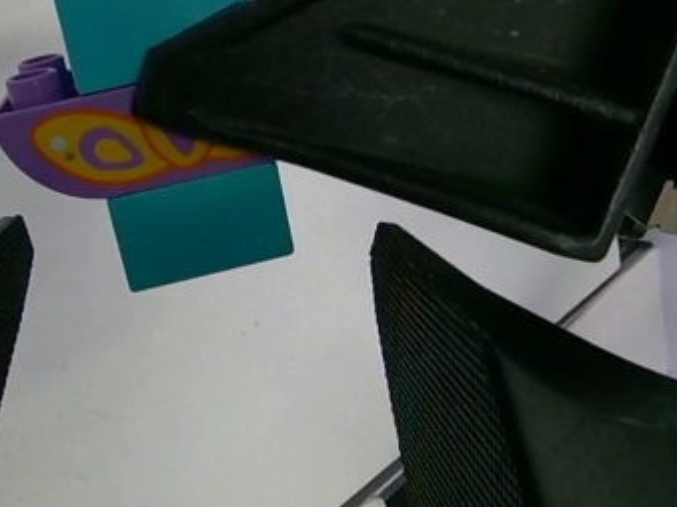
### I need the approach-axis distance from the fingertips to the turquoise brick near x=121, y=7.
Approx. 2 centimetres.

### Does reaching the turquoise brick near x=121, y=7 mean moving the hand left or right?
Left.

